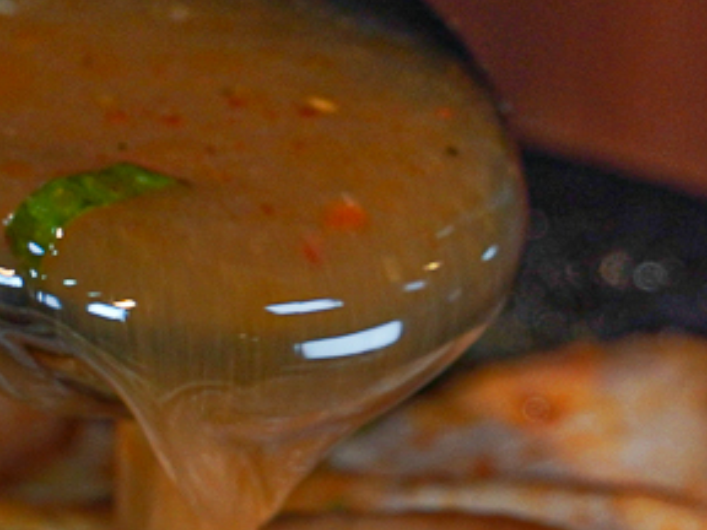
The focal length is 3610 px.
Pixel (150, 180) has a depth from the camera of twenty-seven centimetres.
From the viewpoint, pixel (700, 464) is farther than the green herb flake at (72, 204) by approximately seven centimetres.
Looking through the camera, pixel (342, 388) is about twenty-seven centimetres away.
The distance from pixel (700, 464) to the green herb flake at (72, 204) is ten centimetres.
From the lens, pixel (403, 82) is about thirty centimetres away.
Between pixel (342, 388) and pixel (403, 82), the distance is four centimetres.
